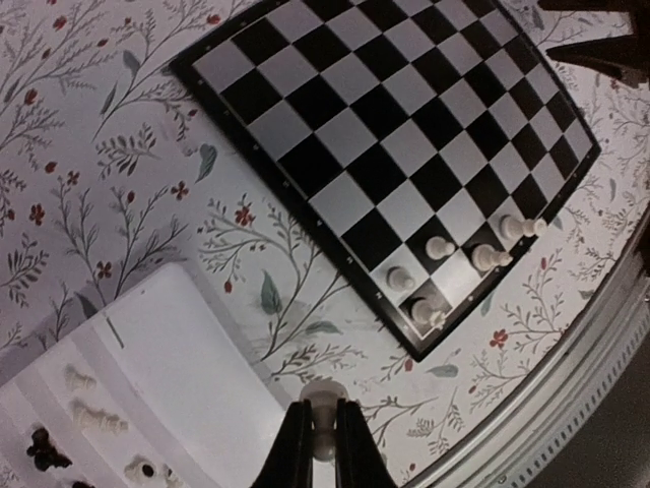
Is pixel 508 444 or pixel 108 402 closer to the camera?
pixel 108 402

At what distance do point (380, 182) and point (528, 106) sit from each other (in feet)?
0.52

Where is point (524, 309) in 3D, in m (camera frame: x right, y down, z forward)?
(0.178, 0.062, 0.266)

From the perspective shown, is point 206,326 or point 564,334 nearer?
point 206,326

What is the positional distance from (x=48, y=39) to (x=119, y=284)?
0.767 feet

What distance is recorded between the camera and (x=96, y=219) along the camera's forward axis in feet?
0.72

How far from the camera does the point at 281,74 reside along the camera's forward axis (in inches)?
8.66

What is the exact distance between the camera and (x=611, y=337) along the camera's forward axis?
286 mm

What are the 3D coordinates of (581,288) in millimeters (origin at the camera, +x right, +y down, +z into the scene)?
(258, 48, 277)

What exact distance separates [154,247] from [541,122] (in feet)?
1.08

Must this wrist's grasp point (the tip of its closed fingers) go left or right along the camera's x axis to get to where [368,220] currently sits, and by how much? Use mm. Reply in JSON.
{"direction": "right", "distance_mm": 30}

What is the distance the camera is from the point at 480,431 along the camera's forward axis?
263mm

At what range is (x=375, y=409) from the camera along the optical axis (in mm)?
249

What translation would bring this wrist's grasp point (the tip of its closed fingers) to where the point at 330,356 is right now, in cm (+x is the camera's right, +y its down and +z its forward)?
(0.6, 3.3, 15.0)

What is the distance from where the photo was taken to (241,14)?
0.707ft

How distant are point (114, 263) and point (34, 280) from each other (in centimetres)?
8.2

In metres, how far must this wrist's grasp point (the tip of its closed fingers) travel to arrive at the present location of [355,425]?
0.02

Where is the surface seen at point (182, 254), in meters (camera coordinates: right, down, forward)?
(-0.098, 0.011, 0.229)

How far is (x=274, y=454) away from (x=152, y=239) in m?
0.20

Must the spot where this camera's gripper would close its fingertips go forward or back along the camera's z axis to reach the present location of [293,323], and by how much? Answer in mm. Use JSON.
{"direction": "forward", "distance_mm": 146}

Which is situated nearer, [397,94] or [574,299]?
[397,94]

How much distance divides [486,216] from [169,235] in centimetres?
23.2

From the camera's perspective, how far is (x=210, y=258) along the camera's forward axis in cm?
23.2

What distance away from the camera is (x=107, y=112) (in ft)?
0.72

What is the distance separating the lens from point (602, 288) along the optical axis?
0.28m
